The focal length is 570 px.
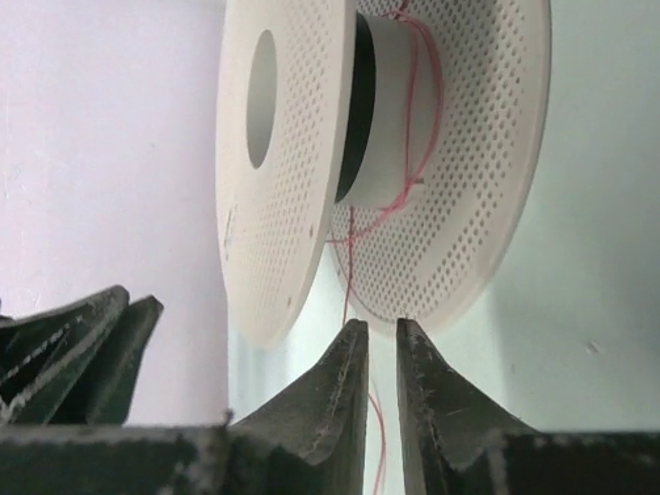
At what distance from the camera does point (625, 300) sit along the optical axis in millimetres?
134

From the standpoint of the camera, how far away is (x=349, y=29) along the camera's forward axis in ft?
0.464

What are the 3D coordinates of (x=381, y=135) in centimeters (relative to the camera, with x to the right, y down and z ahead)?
(2.1, -4.4, 22.7)

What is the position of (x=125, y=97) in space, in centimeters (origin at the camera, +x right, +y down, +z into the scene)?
(-25.0, -18.3, 72.7)

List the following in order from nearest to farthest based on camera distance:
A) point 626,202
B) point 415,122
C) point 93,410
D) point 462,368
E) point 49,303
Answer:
point 626,202
point 462,368
point 415,122
point 93,410
point 49,303

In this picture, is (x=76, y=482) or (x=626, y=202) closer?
(x=76, y=482)

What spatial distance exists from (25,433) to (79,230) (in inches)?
27.61

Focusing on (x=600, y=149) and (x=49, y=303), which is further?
(x=49, y=303)

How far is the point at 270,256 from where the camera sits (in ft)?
0.665

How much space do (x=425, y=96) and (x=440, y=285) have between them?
0.079 meters

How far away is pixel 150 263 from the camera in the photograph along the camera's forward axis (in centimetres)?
70.1

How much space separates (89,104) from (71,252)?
18.1cm

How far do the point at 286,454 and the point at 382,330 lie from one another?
22.4cm

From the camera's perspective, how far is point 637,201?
0.435ft

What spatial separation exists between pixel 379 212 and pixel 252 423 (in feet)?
0.642

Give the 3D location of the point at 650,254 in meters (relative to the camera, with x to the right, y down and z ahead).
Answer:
(0.077, 0.001, 0.128)

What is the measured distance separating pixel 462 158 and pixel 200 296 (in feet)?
1.822

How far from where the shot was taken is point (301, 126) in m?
0.171

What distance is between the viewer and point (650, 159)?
0.129 meters

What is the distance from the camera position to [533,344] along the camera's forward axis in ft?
0.543

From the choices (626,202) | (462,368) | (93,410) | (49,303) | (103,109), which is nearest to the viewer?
(626,202)

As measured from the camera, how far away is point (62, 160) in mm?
690

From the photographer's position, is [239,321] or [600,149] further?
[239,321]
